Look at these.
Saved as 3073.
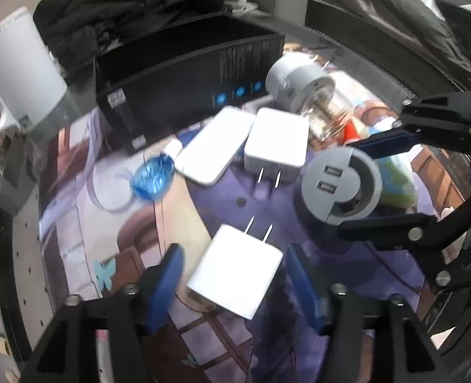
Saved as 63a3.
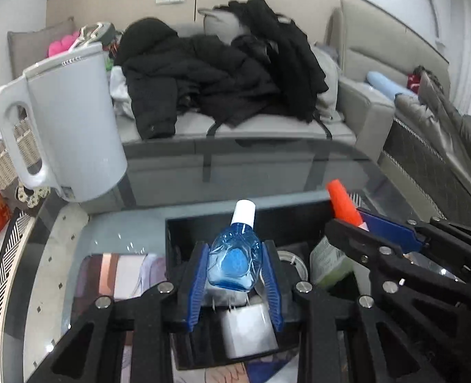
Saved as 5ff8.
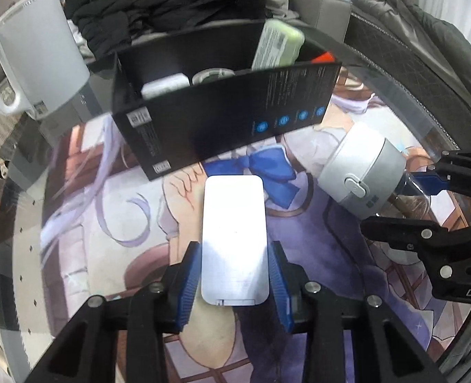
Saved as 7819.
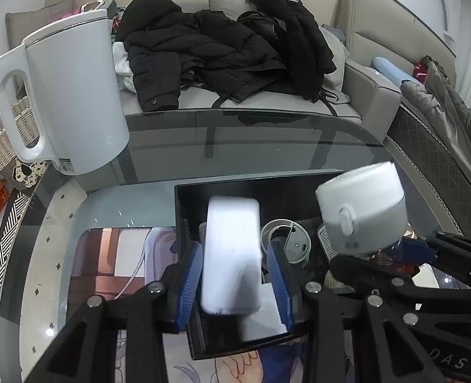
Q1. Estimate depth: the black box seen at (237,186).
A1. 0.161 meters.

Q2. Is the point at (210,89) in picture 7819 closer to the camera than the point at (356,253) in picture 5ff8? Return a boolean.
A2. False

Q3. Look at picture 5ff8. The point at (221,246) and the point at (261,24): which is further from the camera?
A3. The point at (261,24).

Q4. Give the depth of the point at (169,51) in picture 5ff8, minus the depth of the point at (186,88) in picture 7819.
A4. -0.480 meters.

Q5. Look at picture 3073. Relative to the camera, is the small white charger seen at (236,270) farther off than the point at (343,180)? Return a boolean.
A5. False

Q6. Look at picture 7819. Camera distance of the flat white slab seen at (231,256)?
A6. 0.117 meters.

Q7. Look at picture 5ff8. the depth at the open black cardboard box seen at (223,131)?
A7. 0.151 meters.

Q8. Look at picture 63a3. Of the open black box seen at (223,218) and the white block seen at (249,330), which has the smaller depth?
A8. The white block.

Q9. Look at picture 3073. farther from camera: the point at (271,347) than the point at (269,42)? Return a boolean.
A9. False

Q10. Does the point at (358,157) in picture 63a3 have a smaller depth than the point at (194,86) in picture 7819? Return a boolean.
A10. True

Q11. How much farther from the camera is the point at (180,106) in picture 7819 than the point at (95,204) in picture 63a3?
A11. 0.310 meters.

